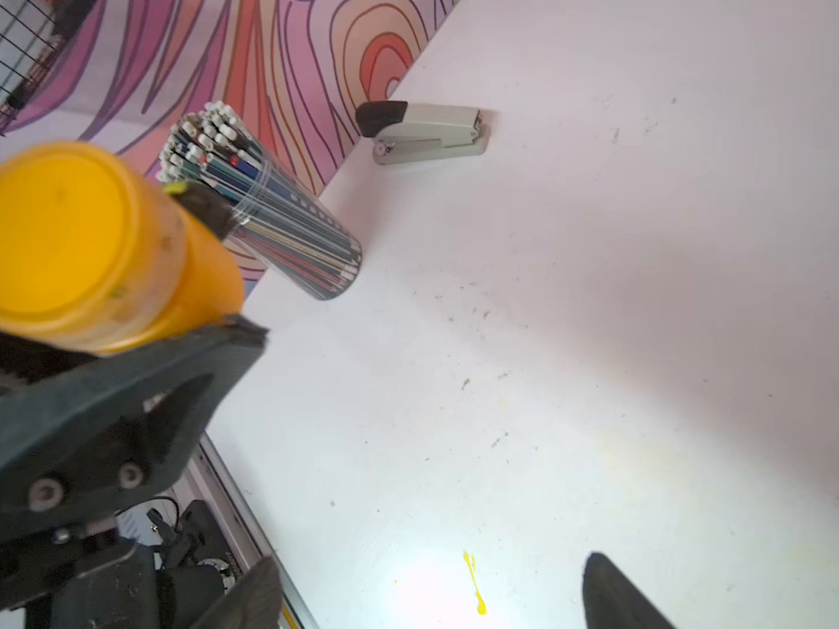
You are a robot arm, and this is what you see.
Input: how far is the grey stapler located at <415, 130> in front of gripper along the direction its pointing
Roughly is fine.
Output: 43 cm
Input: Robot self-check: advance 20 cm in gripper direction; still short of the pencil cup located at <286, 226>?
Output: Yes
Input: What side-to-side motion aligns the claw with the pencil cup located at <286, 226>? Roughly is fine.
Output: Left: 14 cm
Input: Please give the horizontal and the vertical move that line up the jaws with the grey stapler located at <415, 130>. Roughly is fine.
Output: Left: 2 cm; up: 10 cm
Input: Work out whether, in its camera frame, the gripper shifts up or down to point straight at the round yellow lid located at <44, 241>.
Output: Up
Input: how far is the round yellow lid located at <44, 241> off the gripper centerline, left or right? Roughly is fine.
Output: Left: 7 cm
